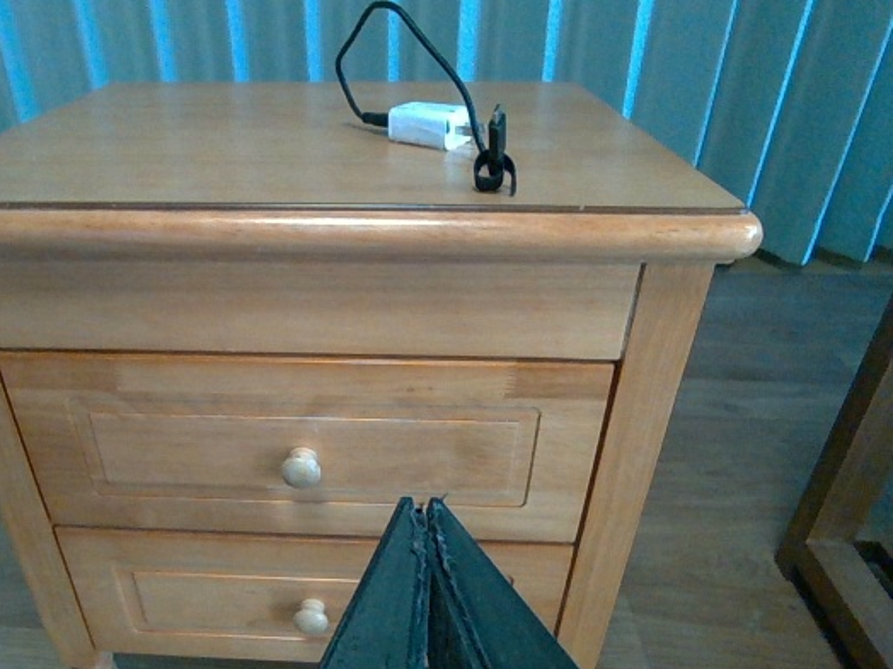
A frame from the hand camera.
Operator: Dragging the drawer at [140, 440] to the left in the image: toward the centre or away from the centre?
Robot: away from the centre
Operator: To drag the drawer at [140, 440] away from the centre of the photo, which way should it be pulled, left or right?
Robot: left
